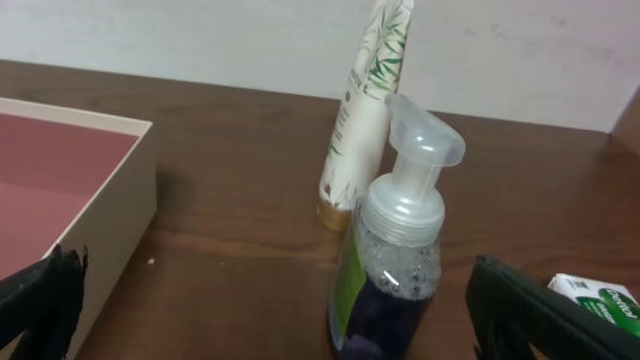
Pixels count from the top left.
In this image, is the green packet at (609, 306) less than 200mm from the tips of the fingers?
No
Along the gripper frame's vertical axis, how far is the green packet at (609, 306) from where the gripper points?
151mm down
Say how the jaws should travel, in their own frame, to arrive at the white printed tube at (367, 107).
69mm to the right, 28mm down, 206mm forward
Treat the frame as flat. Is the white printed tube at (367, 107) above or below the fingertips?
Above
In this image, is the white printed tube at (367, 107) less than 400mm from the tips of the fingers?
Yes
